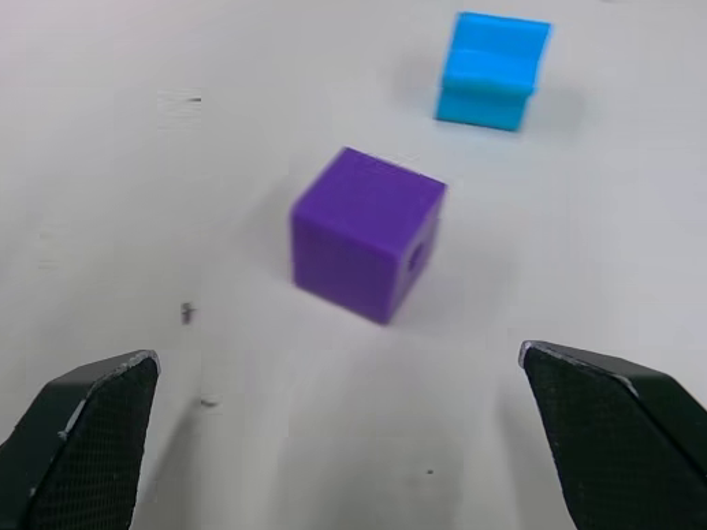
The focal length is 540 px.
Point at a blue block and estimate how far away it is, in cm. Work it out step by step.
Pixel: (490, 71)
Endpoints: (446, 62), (535, 79)
Size in the image = sqrt((535 - 446)^2 + (79 - 62)^2) = 91 px
Real size: about 2.7 cm
Distance = focal length * real size / size in the image = 540 * 2.7 / 91 = 16.0 cm
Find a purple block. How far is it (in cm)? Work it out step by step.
Pixel: (365, 219)
Endpoints: (334, 301), (389, 163)
Size in the image = sqrt((389 - 334)^2 + (301 - 163)^2) = 149 px
Real size: about 3.7 cm
Distance = focal length * real size / size in the image = 540 * 3.7 / 149 = 13.4 cm
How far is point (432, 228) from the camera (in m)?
0.133
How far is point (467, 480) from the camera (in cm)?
11.4
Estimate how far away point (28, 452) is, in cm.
6.3
